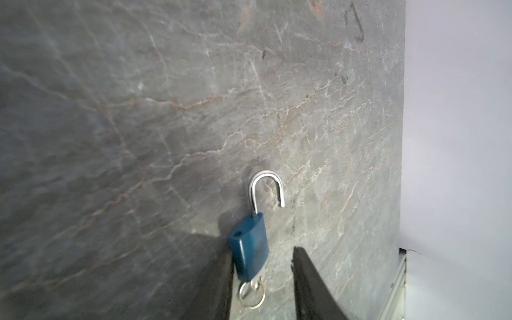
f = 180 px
camera range to the blue padlock at (251, 249): 94 mm
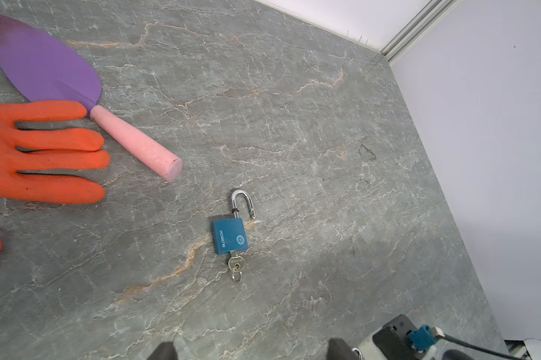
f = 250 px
camera range to the purple trowel at (50, 71): 247 mm
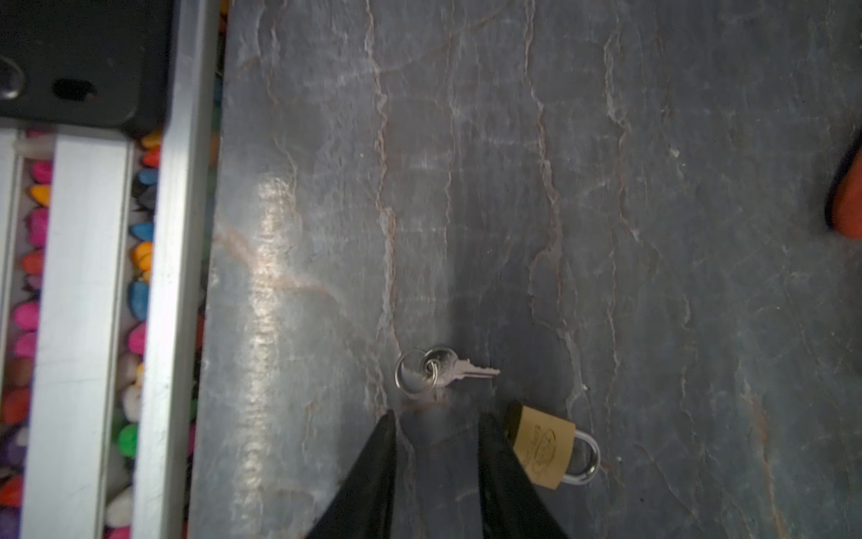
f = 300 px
camera range to the key at (459, 372): 120 mm
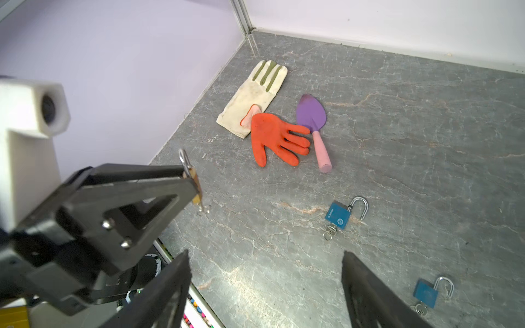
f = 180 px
camera range to the orange glove at (274, 136): 462 mm
